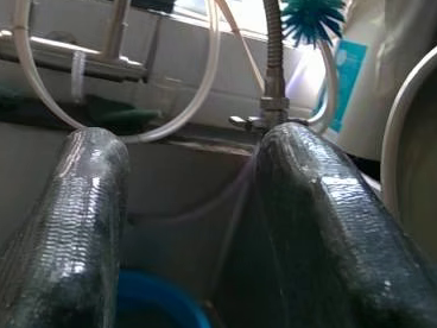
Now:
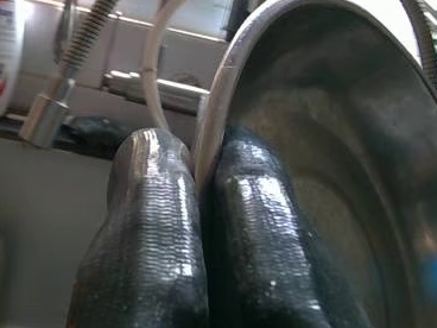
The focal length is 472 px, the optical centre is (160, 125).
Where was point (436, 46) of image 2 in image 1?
[280, 4]
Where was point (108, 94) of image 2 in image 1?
out of view
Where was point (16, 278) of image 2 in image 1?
out of view
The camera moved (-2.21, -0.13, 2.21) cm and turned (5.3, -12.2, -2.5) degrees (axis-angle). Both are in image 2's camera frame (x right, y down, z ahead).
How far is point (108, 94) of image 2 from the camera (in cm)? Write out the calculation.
Same point in image 1: out of view, so can't triangulate
Depth ~ 49.6 cm
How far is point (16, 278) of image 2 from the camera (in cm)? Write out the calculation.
Same point in image 1: out of view, so can't triangulate
Depth ~ 49.9 cm
